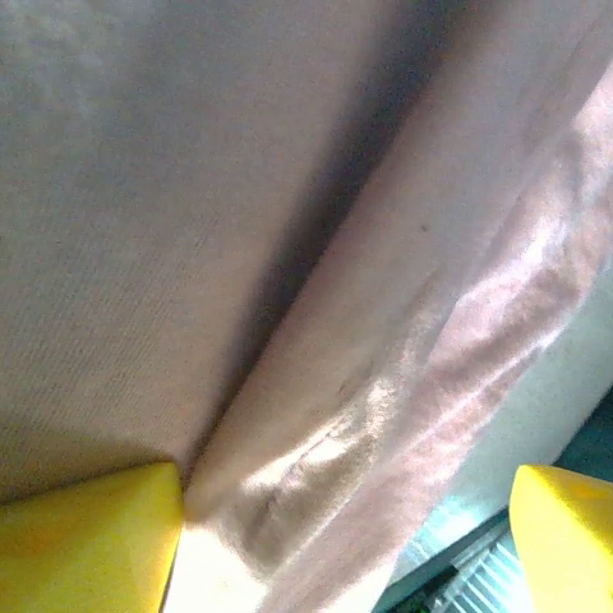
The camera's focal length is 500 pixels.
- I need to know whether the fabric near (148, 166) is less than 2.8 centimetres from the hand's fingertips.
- nope
